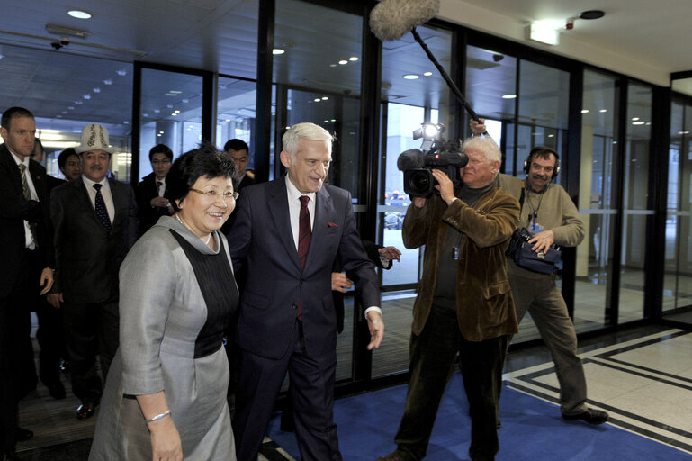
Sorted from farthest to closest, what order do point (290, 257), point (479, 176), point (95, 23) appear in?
point (95, 23) > point (479, 176) > point (290, 257)

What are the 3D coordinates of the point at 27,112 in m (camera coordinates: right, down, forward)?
(-1.78, -0.66, 2.97)

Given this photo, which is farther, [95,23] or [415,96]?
[95,23]

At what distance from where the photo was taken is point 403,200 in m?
4.35

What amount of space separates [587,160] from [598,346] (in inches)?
77.6

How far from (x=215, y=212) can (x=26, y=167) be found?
77.8 inches

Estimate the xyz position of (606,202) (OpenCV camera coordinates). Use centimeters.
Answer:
(297, -32, 607)

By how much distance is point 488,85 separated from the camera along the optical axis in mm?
5082

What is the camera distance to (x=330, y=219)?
2.33m

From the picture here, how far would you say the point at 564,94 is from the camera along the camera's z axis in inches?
217

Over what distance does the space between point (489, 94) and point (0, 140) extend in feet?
28.3

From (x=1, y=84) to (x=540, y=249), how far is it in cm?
1046

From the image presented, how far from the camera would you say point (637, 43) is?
5.43 meters

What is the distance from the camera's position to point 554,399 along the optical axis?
397 cm

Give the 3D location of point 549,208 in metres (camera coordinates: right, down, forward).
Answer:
(1.37, -0.15, 3.60)

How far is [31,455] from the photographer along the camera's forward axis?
9.39 ft

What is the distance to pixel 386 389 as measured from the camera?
4125mm

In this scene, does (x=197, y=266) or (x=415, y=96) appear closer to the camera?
(x=197, y=266)

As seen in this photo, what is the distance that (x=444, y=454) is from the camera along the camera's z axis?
3.06 meters

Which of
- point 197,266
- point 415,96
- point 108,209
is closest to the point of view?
point 197,266

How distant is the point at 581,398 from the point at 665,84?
4790mm

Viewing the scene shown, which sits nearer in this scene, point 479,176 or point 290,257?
point 290,257

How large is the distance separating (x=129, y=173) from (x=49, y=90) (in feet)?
12.8
